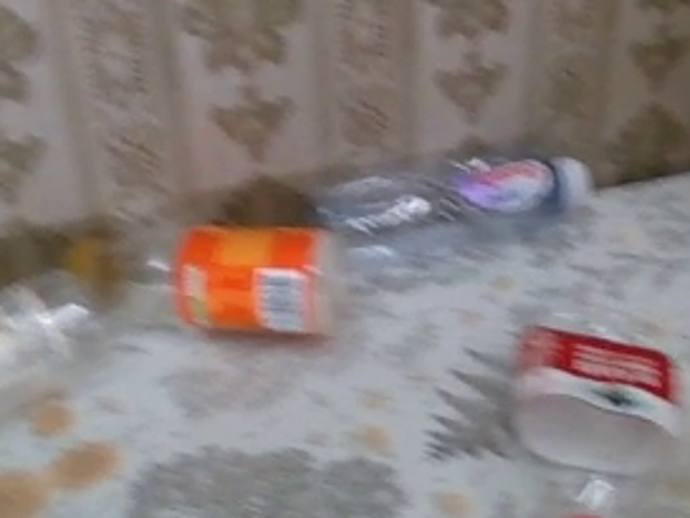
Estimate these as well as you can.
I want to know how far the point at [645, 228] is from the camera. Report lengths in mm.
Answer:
652 millimetres
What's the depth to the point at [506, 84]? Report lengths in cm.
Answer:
63.4 centimetres
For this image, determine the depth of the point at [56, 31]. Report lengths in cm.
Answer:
53.2 centimetres
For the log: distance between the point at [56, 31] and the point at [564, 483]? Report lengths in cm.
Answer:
34.9 centimetres
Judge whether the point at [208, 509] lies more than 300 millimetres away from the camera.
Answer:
Yes
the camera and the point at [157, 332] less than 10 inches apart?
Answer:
No
